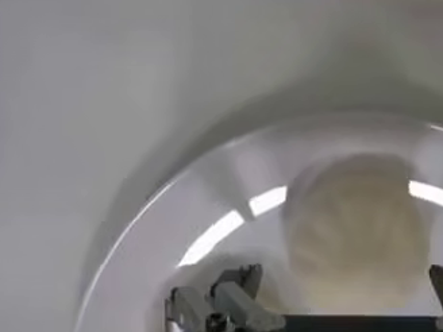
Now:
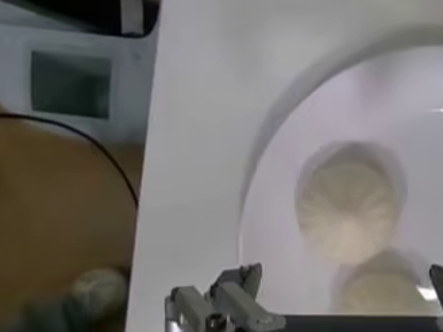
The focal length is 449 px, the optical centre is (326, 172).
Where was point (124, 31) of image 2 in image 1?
out of view
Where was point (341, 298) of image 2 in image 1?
out of view
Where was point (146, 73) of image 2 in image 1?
hidden
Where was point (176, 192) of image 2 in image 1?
out of view
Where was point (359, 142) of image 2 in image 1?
[233, 251]
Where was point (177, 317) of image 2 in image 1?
on the gripper
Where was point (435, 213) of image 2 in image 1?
out of view
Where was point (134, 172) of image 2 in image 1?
hidden
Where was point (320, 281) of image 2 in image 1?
out of view
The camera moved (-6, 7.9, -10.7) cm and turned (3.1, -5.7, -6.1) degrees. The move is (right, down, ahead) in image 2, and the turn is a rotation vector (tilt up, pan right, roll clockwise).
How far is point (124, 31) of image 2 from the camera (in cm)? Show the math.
Match in image 1: out of view, so can't triangulate
Depth by eye ~ 87.8 cm
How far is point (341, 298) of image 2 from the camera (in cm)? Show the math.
Match in image 1: out of view, so can't triangulate
Depth by eye ~ 35.8 cm
